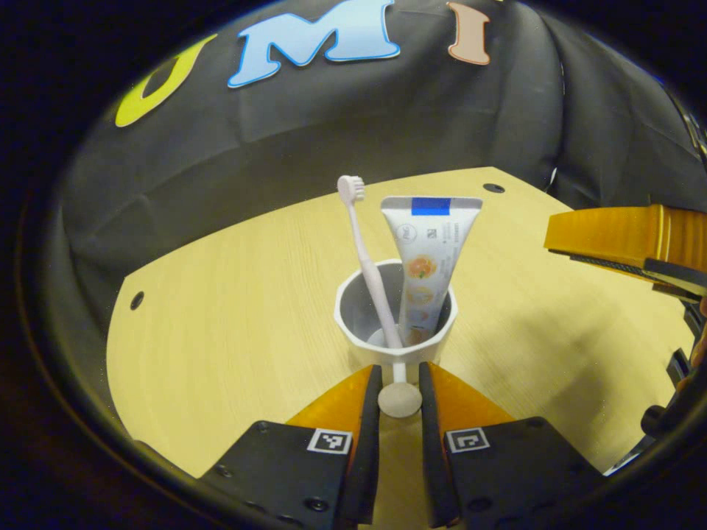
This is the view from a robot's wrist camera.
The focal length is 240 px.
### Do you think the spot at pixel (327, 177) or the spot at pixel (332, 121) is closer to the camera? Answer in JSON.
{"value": "spot at pixel (332, 121)"}

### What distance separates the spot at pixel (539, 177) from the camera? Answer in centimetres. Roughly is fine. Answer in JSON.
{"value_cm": 56}

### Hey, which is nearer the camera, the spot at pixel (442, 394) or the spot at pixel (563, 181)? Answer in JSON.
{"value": "spot at pixel (442, 394)"}

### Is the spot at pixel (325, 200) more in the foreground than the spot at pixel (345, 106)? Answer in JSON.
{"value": false}

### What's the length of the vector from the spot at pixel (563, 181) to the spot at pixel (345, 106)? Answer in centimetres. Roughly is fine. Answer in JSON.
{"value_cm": 74}

